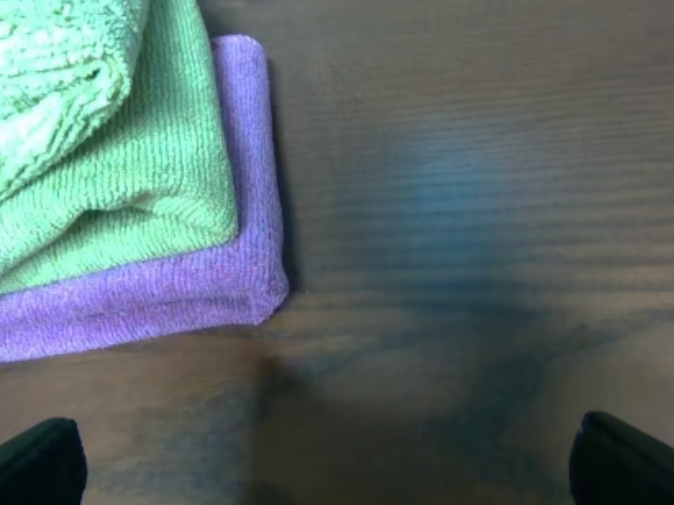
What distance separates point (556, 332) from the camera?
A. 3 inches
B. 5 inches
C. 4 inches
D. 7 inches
D
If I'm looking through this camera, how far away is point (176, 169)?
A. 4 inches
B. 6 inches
B
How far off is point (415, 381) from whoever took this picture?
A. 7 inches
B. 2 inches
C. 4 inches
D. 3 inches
A
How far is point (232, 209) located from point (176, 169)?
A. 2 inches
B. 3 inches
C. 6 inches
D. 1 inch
D
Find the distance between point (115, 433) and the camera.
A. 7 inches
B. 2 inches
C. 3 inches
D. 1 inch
A
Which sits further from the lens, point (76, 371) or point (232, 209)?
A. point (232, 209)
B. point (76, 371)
B
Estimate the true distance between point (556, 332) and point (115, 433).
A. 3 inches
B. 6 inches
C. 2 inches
B
